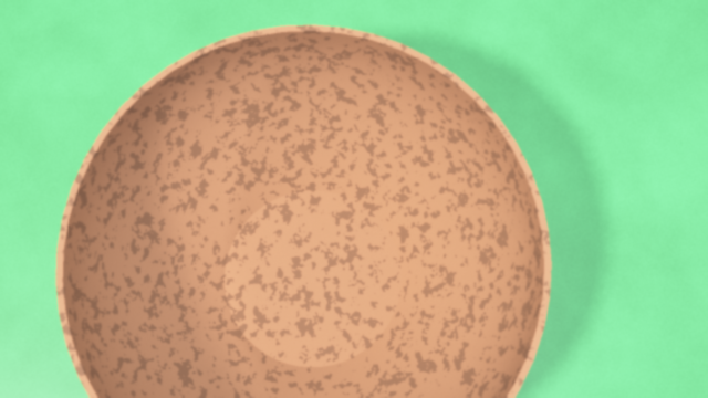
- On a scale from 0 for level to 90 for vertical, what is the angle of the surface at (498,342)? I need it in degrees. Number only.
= 65
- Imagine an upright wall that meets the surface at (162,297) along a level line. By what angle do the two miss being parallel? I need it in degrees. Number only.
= 46
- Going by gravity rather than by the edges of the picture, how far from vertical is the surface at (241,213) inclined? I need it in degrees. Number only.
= 53
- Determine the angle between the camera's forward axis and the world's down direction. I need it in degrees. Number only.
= 11
